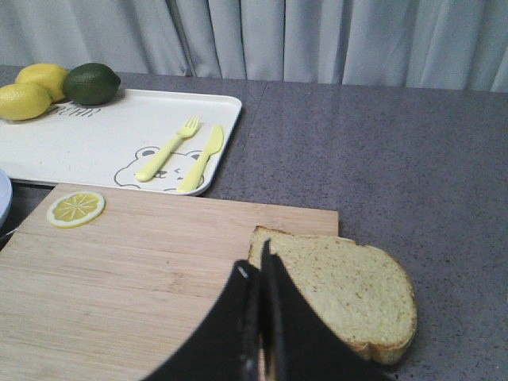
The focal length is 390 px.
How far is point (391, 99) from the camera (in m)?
0.672
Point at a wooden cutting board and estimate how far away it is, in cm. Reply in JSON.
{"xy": [103, 297], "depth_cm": 34.1}
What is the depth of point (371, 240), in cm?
41.1
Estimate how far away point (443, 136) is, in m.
0.573
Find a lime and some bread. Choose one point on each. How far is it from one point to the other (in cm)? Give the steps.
Lime: at (90, 83), depth ≈ 62.0 cm
Bread: at (355, 286), depth ≈ 32.6 cm
Offset across the image ≈ 41.6 cm
Depth offset = 62.0 − 32.6 = 29.4 cm
Total distance = √(offset across the image² + depth offset²) = √(41.6² + 29.4²) = 50.9 cm
